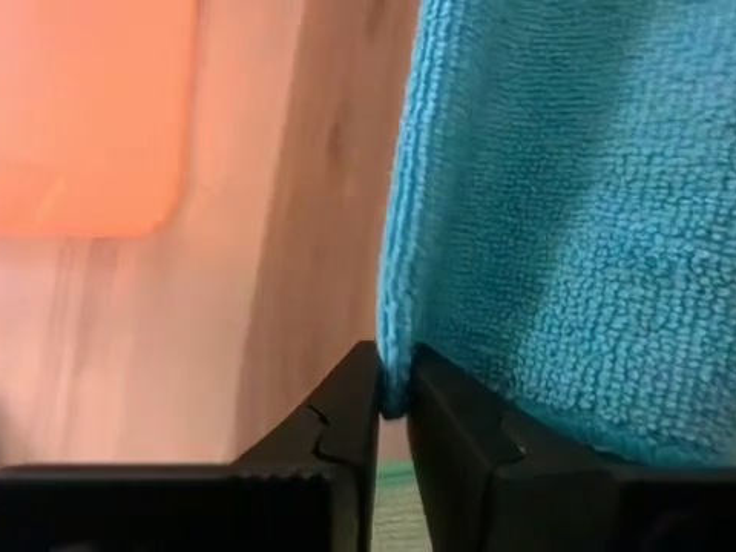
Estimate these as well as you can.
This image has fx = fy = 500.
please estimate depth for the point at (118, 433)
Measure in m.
0.164
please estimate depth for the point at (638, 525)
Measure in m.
0.036
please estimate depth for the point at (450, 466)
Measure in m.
0.073
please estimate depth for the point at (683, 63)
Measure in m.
0.098
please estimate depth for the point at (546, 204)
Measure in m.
0.109
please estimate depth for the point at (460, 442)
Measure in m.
0.068
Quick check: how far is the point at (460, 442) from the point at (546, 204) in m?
0.062
